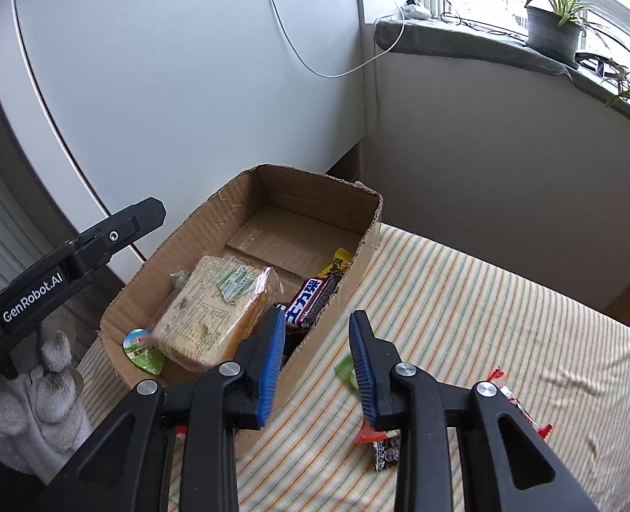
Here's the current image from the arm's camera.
The camera is separated from the chocolate bar seen at <313, 300> by 8.2 inches.
The camera is separated from the white curved cabinet seen at <157, 77> by 8.6 inches.
The camera is separated from the open cardboard box seen at <206, 220> by 11.0 inches.
The camera is separated from the green sweet seen at <344, 369> by 8.3 inches.
The camera is separated from the striped cloth seen at <491, 314> by 8.6 inches.
The camera is separated from the green-lidded cup seen at <141, 349> by 8.3 inches.
The real-world distance between the green sweet seen at <344, 369> and the green-lidded cup seen at <141, 349> is approximately 7.4 inches.
The spot at pixel <162, 58> and the white curved cabinet seen at <157, 77> sit about 0.9 inches from each other.
